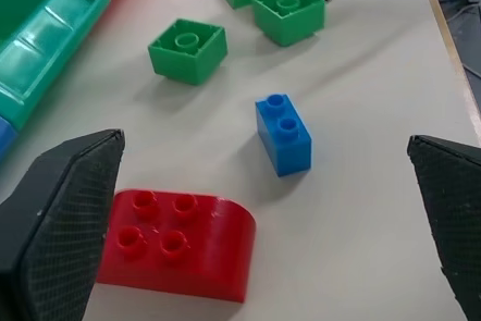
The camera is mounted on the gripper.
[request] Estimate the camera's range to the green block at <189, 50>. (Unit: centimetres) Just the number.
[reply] 23.1
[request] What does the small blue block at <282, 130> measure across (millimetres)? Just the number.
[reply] 19
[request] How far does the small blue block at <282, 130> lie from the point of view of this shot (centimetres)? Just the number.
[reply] 17.4
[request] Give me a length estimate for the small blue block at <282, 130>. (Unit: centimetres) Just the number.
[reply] 3.5
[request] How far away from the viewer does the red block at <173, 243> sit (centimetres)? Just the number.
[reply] 14.4
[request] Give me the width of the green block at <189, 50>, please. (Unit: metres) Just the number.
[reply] 0.040
